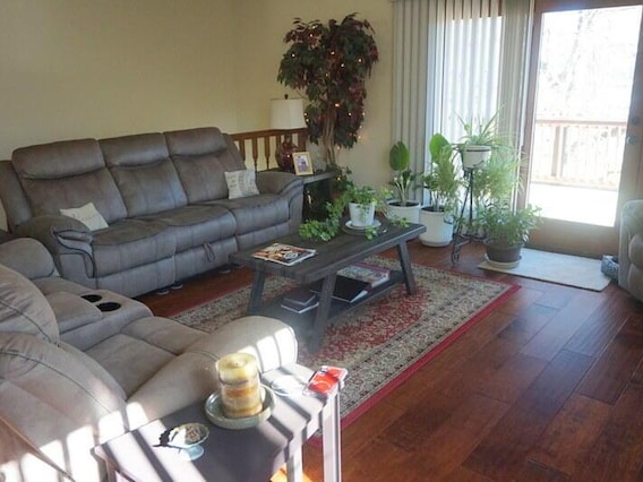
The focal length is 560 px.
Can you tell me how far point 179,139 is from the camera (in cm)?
463

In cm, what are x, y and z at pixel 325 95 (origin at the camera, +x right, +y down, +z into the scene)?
(4, -137, 529)

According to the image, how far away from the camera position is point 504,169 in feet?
14.2

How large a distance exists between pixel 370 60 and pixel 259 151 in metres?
1.95

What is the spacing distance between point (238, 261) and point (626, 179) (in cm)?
299

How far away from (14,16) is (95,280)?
2977mm

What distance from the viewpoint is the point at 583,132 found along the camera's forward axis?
4.52m

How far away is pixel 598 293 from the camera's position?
3.72 m

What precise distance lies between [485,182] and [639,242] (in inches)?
50.6

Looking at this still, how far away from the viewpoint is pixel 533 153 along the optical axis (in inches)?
182

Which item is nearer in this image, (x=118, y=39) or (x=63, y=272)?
(x=63, y=272)

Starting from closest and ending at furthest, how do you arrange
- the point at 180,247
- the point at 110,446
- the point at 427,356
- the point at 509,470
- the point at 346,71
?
the point at 110,446 < the point at 509,470 < the point at 427,356 < the point at 180,247 < the point at 346,71

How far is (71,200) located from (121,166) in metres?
0.54

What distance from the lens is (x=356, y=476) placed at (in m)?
2.08

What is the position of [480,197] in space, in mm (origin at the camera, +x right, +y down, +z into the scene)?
(1274, -349, 4496)

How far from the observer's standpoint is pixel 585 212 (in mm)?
4525

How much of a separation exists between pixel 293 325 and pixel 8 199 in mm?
2096

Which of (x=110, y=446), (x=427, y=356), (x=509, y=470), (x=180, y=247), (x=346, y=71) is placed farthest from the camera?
(x=346, y=71)

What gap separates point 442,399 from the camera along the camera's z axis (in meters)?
2.56

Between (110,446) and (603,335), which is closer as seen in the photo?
(110,446)

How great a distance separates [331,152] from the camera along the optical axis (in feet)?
18.4

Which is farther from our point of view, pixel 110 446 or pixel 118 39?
pixel 118 39

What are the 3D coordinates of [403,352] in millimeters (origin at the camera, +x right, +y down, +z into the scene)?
(436, 593, 2981)
